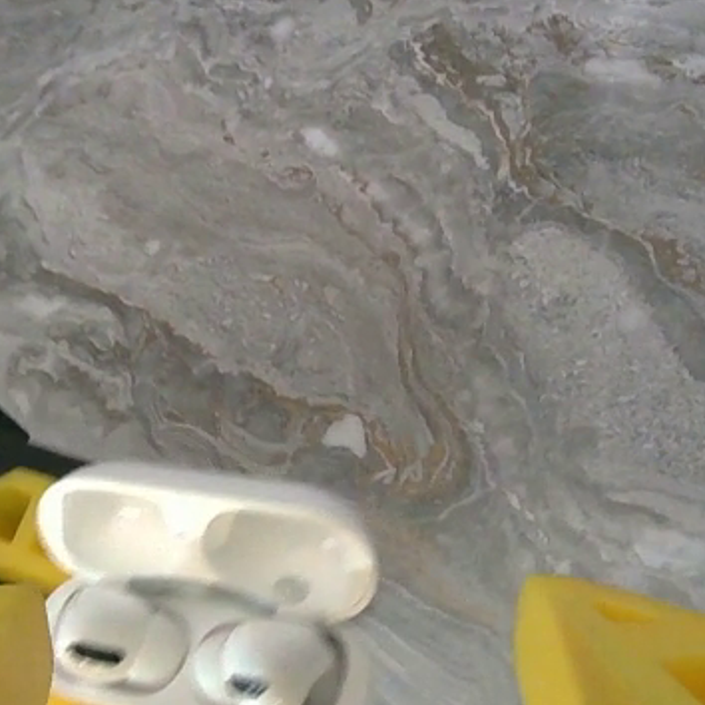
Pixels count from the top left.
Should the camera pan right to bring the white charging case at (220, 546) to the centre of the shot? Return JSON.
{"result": "no"}

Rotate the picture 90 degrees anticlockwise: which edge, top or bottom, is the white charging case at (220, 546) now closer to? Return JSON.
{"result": "bottom"}

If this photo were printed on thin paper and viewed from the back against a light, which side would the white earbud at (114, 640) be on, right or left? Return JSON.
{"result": "right"}

